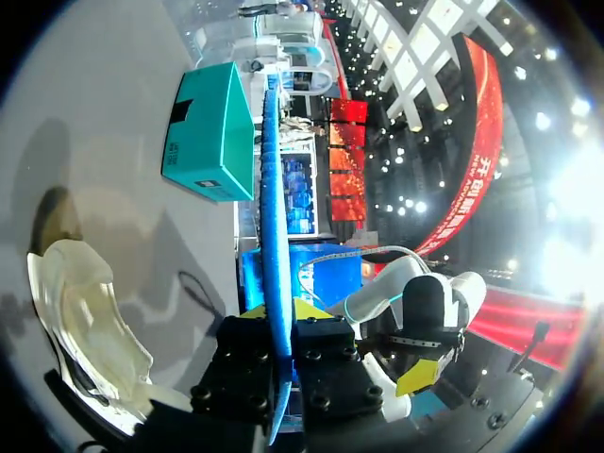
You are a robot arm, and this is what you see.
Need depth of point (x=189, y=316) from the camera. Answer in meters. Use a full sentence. The estimated depth of point (x=189, y=316) from the camera is 0.426 m.
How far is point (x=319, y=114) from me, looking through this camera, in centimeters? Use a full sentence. In camera coordinates, point (x=319, y=114) has a depth of 630.6 cm.
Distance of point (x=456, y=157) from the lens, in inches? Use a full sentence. From the viewpoint of this photo, point (x=456, y=157) is 138.0 in away.
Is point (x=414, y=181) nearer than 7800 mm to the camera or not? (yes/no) yes
